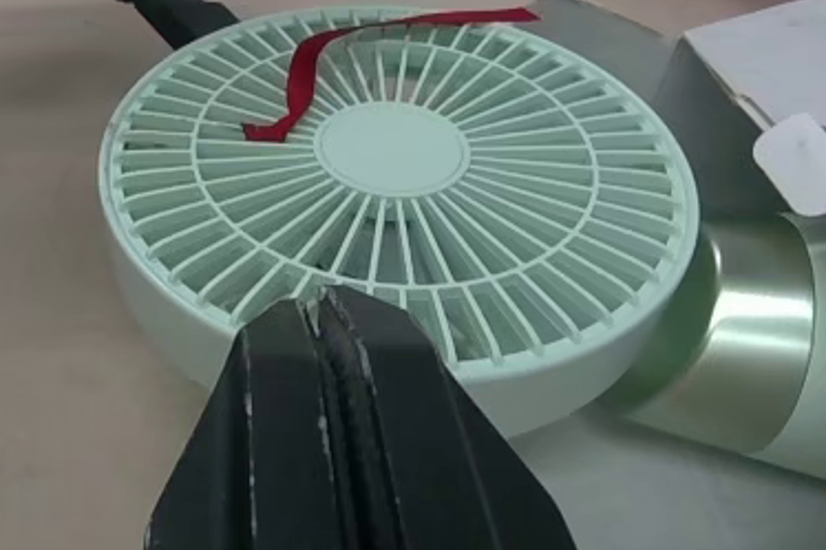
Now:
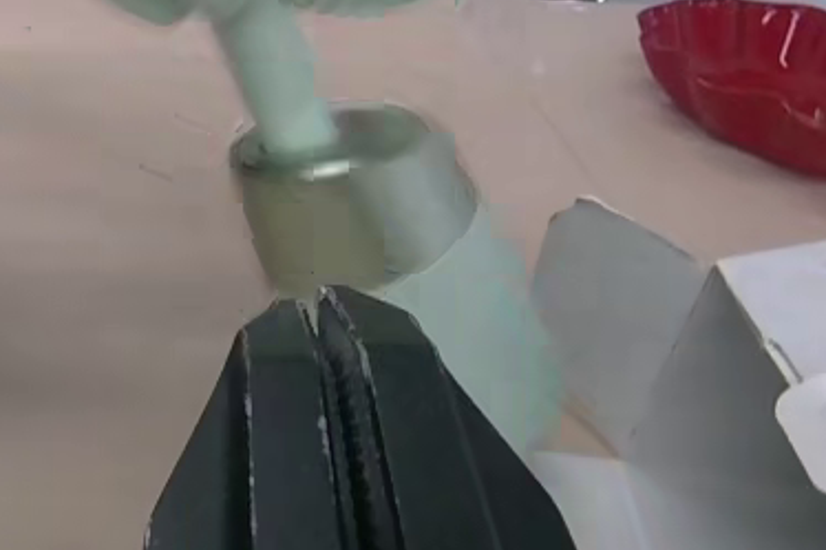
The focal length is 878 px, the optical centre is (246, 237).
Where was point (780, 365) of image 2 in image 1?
[752, 115]
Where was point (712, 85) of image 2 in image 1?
out of view
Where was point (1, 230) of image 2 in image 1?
out of view
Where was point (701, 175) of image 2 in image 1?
out of view
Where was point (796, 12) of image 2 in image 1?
out of view
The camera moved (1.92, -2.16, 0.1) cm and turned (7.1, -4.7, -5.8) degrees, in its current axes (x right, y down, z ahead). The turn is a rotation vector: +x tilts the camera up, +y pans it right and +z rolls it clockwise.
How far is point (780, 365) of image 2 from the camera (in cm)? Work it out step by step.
Match in image 1: (752, 115)
Lens distortion: small
Without the rotation = (752, 115) rotated by (-7.1, 4.7, 5.8) degrees = (854, 279)
Disparity in y = 279 - 365 = -86 px
Pixels from centre = 279 - 237 = 42 px
Depth = (focal length * move down - pixels from centre * move ahead) / disparity = (878 * (-2.16) - 42 * 0.1) / (-86) = (-1896.48 - 4.2) / (-86) = -1900.68 / (-86) = 22.1 cm
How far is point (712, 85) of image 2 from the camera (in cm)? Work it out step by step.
Match in image 1: out of view, so can't triangulate
Depth ≈ 49.2 cm
